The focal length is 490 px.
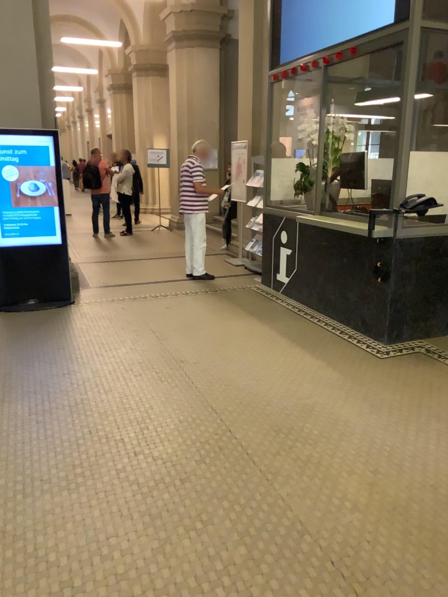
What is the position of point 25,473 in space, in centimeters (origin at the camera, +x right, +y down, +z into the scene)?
(-98, 87, 244)

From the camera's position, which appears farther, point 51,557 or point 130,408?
point 130,408

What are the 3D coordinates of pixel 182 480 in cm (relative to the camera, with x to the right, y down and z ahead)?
(-21, 89, 240)

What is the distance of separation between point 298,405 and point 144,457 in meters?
1.06

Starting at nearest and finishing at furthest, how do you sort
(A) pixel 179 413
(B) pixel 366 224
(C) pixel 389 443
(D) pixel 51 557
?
(D) pixel 51 557 < (C) pixel 389 443 < (A) pixel 179 413 < (B) pixel 366 224

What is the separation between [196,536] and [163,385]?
1479mm

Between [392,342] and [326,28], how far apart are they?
2.91 metres

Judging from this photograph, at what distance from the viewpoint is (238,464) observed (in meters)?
2.54

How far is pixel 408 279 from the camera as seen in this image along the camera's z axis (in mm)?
4145

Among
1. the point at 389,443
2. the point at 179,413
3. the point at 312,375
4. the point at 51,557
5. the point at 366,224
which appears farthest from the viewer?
the point at 366,224

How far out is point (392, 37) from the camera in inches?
152

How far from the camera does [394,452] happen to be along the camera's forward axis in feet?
8.64

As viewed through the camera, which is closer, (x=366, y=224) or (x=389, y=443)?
(x=389, y=443)

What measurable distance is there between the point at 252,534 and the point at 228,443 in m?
0.70

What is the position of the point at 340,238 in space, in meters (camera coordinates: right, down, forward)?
(1.09, -0.55, 4.66)

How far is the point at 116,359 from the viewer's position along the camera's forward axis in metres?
3.88

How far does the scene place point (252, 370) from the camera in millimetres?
3693

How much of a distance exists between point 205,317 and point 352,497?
2828 millimetres

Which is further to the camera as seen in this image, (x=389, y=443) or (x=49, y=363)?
(x=49, y=363)

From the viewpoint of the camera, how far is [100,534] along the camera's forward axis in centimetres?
205

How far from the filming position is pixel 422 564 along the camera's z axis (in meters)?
1.90

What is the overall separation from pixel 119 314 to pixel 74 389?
1655 mm

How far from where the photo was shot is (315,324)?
15.6ft
